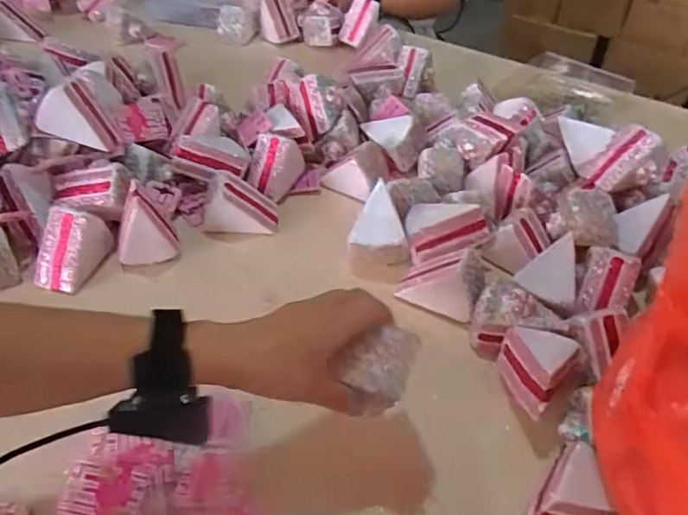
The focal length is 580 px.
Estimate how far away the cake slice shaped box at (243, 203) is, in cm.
70.9
